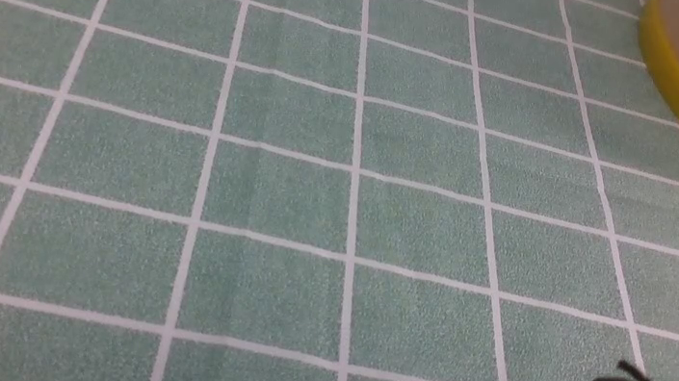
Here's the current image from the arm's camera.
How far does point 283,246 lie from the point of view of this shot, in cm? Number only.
25.7
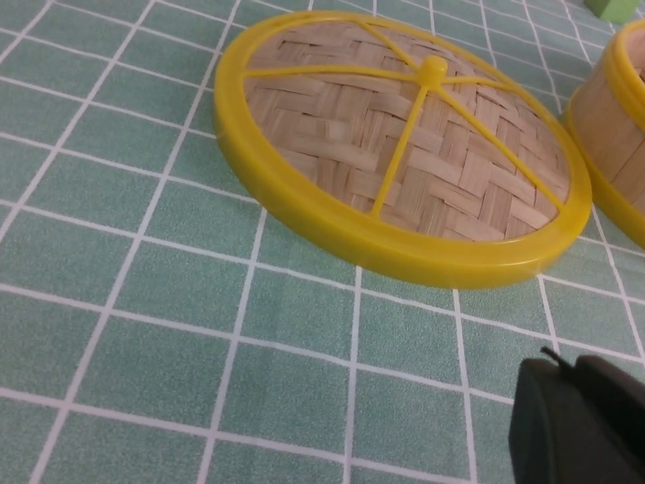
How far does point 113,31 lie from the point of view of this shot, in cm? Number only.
34.7
